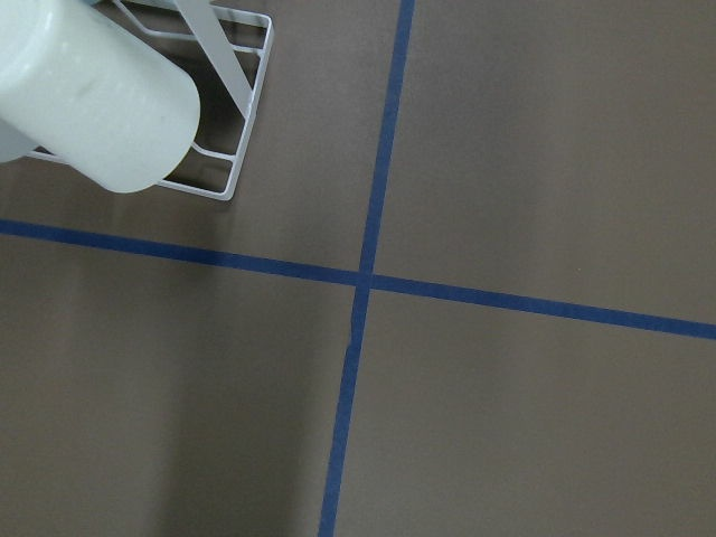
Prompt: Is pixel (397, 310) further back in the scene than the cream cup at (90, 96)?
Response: Yes.

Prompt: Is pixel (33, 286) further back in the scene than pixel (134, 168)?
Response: Yes.

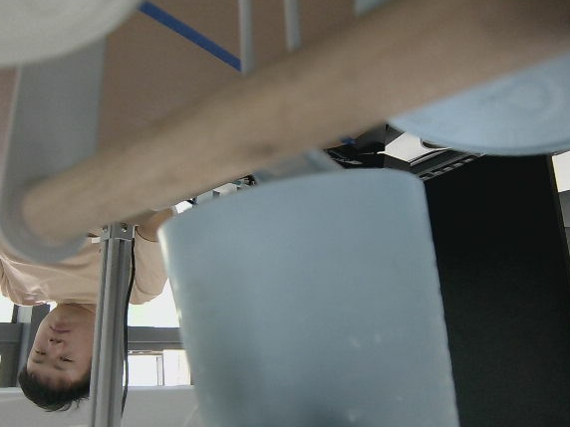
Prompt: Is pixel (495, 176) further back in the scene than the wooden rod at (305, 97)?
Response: Yes.

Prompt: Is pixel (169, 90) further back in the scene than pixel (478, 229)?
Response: No.

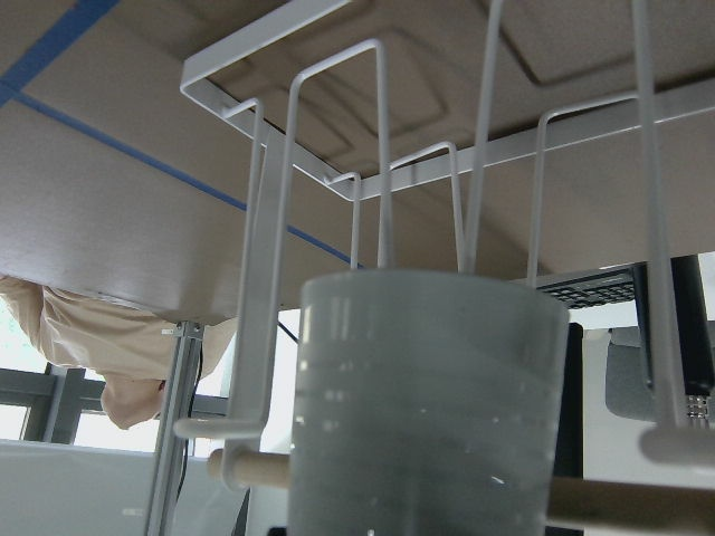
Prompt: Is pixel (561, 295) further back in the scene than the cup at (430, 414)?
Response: Yes.

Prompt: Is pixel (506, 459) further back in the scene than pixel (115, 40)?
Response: No.

